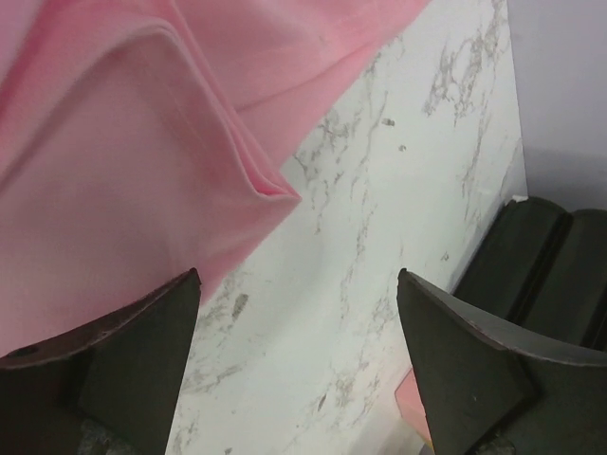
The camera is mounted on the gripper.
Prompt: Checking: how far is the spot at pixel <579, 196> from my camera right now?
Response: Approximately 0.429 meters.

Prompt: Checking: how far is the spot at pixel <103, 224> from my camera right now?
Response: Approximately 0.127 meters.

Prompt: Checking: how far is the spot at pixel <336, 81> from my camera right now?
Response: Approximately 0.181 meters.

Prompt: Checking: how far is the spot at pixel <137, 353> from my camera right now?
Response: Approximately 0.093 meters.

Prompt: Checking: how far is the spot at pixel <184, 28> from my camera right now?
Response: Approximately 0.124 meters.

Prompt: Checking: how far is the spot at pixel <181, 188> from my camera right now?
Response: Approximately 0.140 meters.

